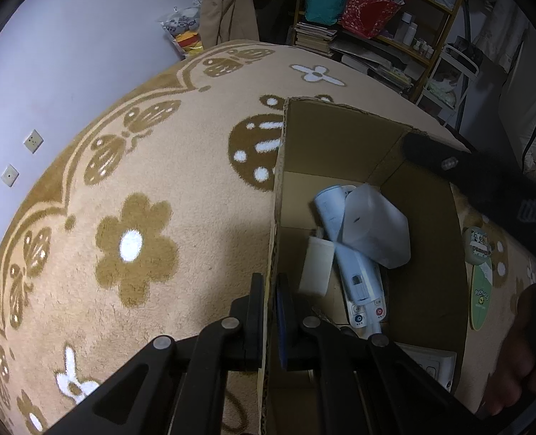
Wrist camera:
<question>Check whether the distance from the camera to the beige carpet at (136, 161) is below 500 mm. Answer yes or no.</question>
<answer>Yes</answer>
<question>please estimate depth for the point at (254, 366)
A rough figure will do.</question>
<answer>64 mm</answer>
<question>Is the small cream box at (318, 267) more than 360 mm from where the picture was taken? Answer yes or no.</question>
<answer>No</answer>
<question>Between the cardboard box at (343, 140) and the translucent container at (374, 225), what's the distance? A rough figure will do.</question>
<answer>88 mm</answer>
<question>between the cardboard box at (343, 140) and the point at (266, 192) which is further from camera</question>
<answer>The point at (266, 192)</answer>
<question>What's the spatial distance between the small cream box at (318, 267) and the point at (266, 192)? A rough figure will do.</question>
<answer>103 mm</answer>
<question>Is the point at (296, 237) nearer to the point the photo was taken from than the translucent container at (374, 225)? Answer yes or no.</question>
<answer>No</answer>
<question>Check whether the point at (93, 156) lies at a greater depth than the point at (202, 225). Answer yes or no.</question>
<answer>Yes</answer>
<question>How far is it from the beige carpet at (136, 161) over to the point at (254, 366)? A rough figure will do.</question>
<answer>286 mm</answer>
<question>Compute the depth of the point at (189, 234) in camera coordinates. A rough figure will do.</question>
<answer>215 mm</answer>
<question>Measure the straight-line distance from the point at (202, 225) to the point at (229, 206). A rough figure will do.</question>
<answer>35 mm</answer>
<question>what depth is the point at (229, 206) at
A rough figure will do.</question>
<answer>229 mm</answer>
